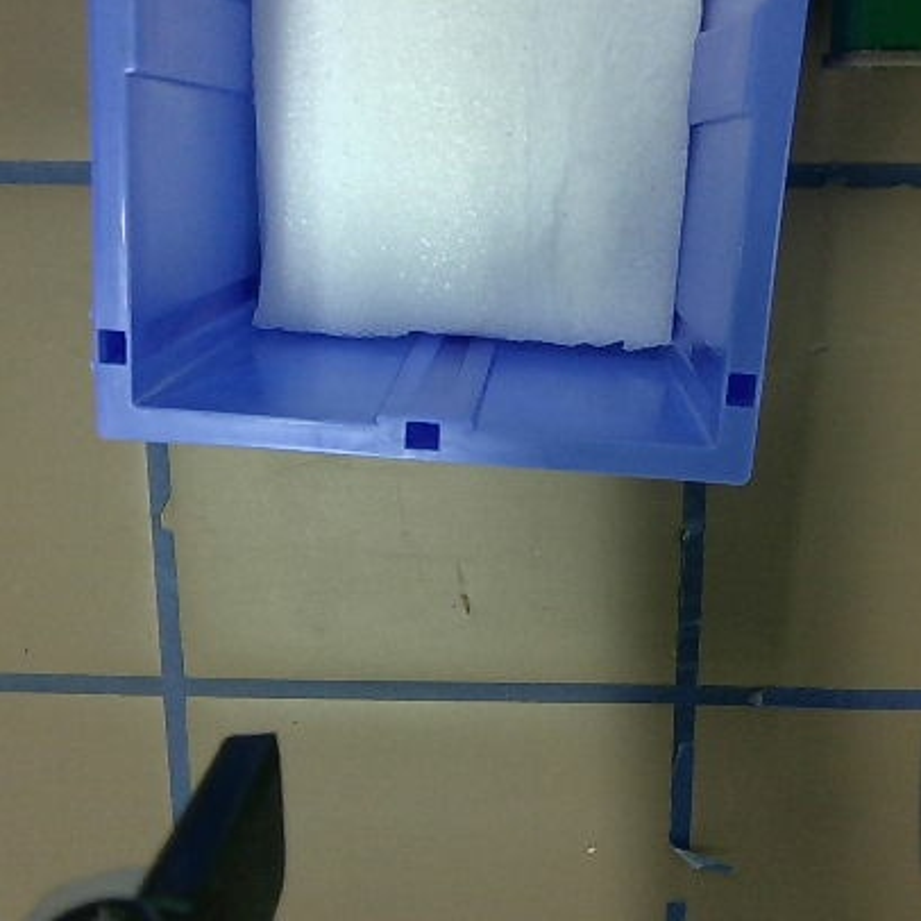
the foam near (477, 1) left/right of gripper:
Left.
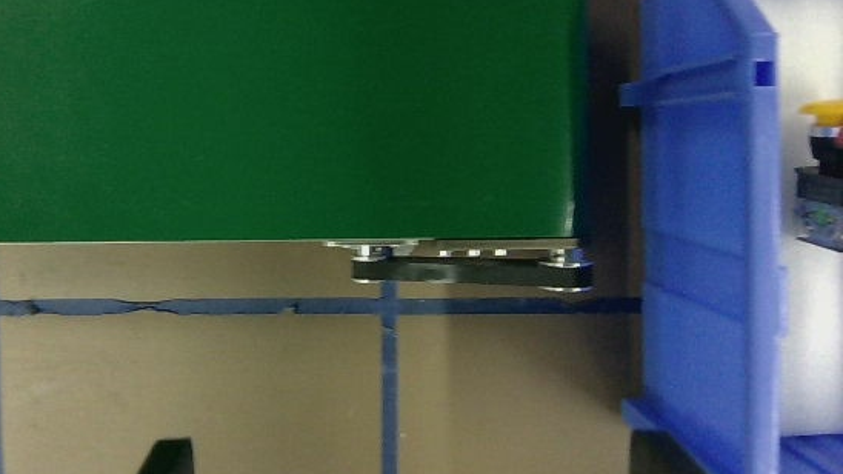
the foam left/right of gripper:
Right.
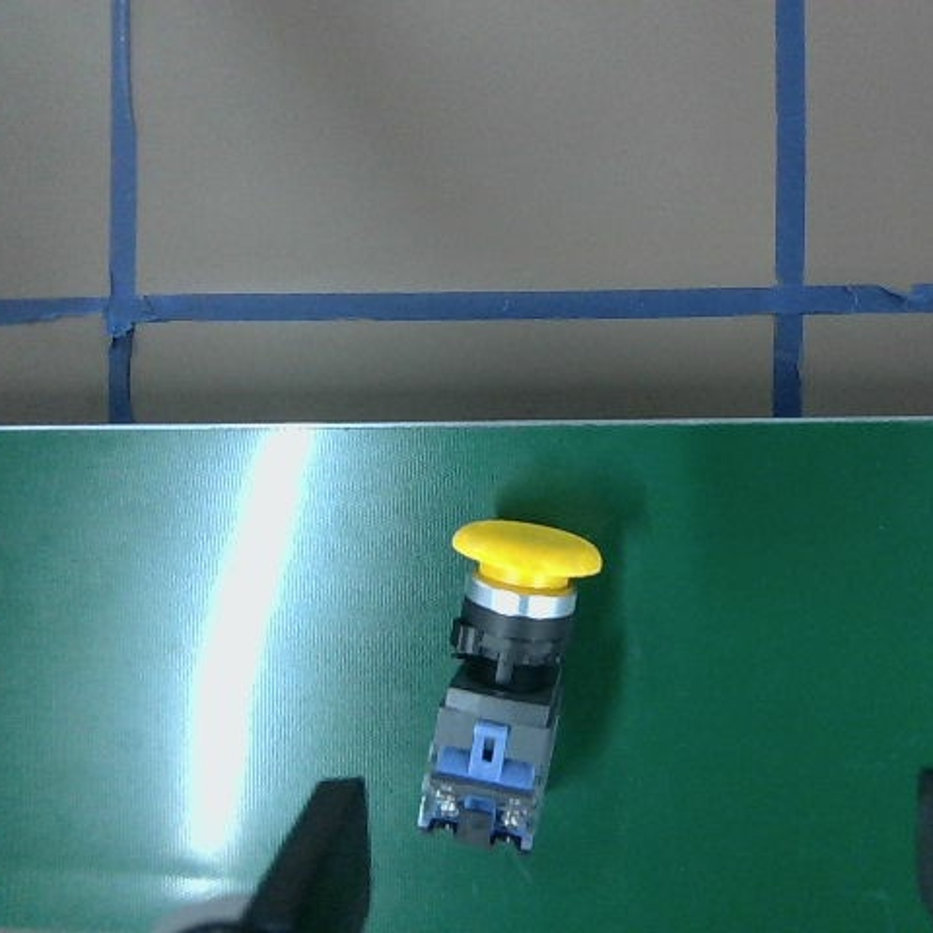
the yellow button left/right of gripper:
Left.
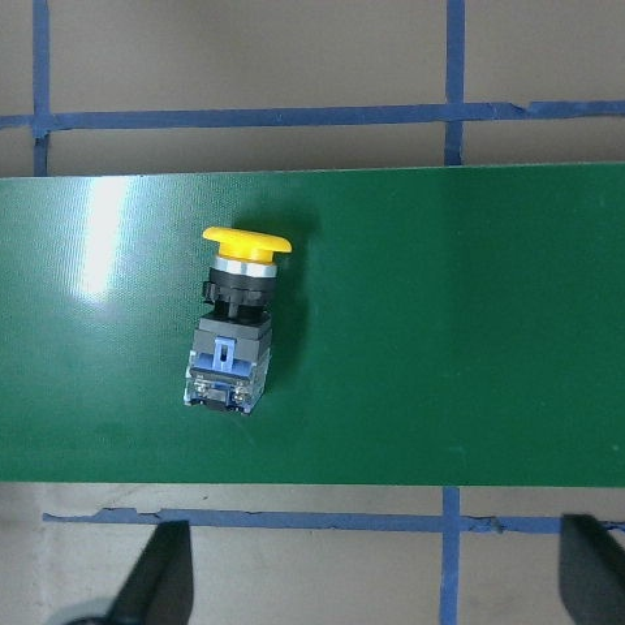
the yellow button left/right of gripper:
Left.
